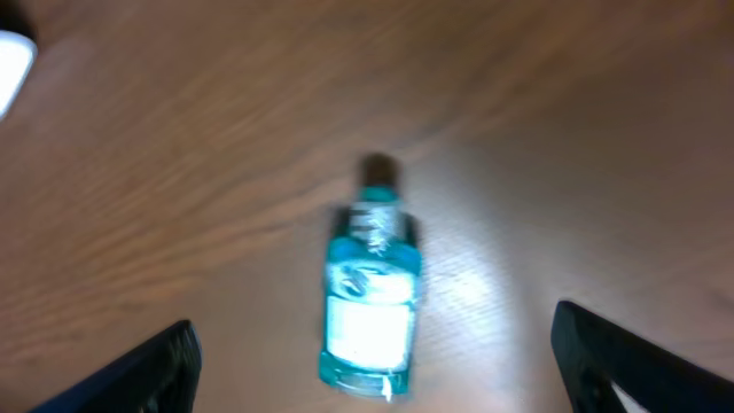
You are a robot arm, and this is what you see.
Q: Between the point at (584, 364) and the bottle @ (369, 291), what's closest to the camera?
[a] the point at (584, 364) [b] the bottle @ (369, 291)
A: a
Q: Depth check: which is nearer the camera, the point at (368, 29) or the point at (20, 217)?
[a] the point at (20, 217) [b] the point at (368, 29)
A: b
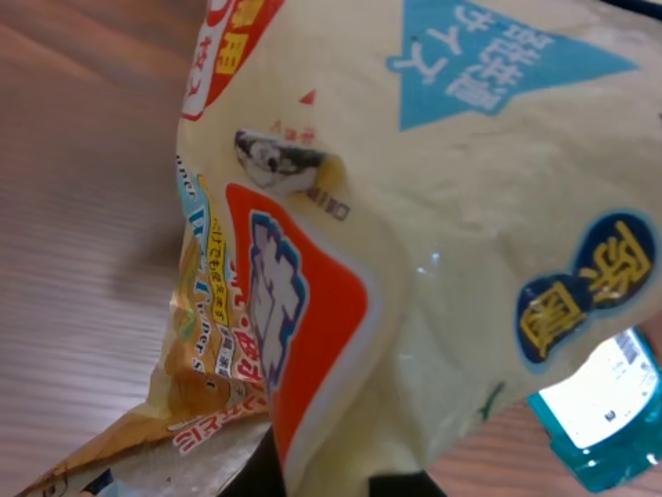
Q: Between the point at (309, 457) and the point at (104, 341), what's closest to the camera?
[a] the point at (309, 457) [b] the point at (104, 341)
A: a
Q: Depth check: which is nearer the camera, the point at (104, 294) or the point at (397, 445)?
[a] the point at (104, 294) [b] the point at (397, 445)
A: b
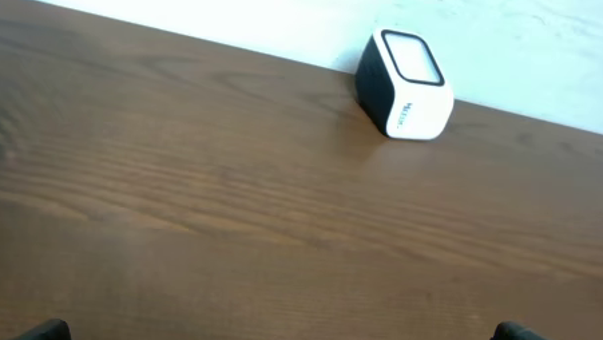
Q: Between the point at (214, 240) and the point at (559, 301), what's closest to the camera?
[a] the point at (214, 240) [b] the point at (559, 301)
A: a
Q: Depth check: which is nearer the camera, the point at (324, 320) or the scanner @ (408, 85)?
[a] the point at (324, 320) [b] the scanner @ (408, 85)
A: a
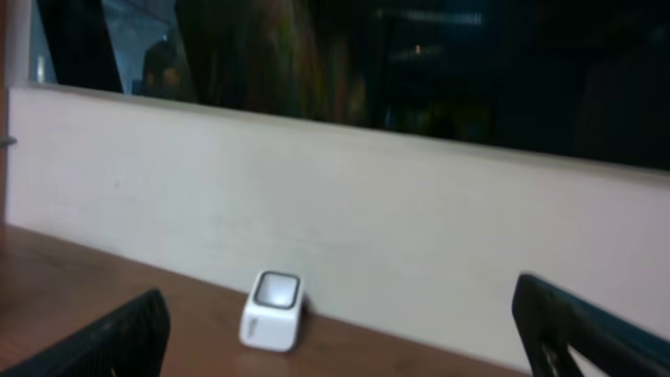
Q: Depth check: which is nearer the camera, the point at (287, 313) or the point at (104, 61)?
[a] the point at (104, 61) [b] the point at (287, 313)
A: b
